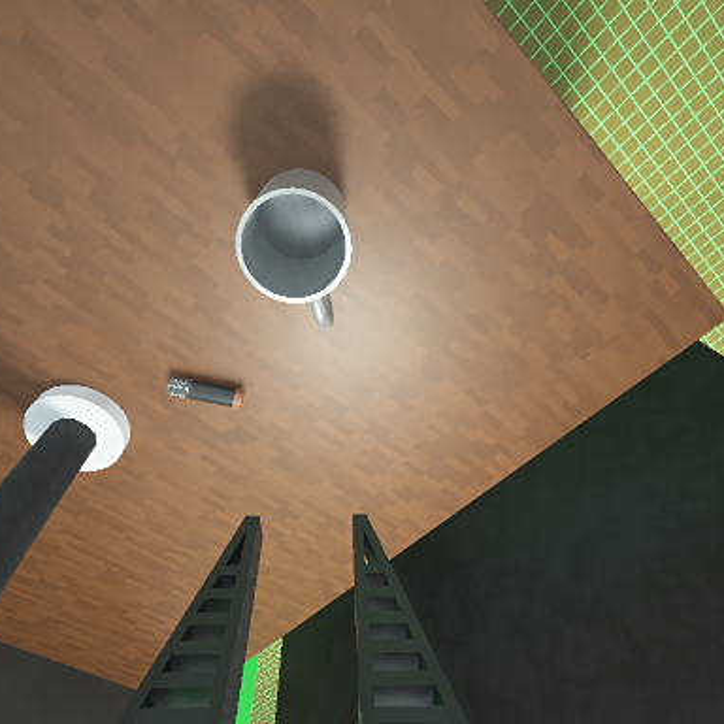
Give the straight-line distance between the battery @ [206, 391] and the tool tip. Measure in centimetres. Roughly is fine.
roughly 30 centimetres
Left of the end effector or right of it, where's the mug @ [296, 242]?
left
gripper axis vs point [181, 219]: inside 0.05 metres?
no
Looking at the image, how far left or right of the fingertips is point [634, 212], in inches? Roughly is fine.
9 inches to the right
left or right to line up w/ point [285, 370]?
left
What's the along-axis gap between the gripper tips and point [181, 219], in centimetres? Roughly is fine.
roughly 27 centimetres
